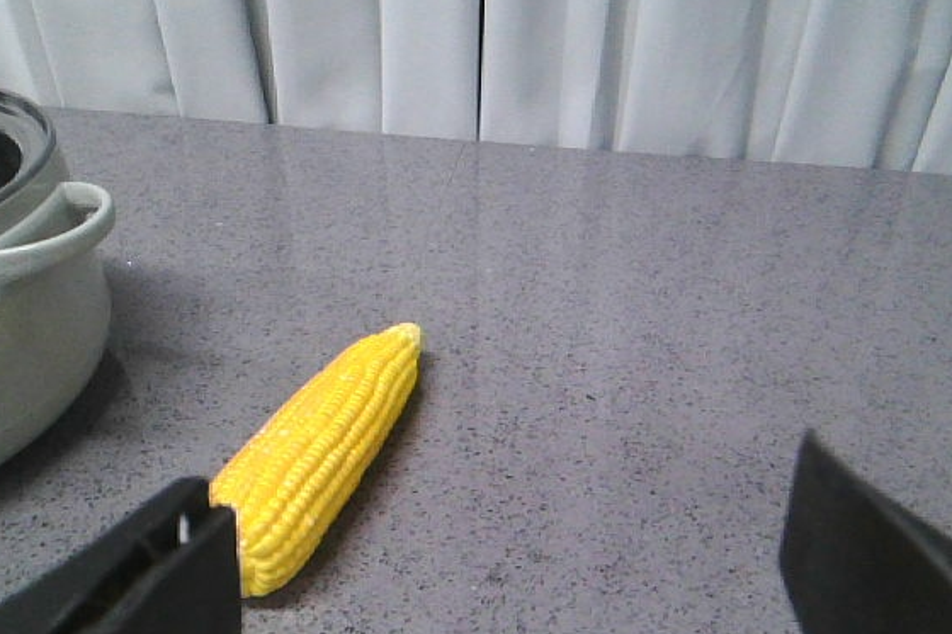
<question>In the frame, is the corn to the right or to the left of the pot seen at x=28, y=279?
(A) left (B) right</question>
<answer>B</answer>
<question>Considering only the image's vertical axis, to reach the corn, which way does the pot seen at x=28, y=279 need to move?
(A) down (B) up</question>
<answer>A</answer>
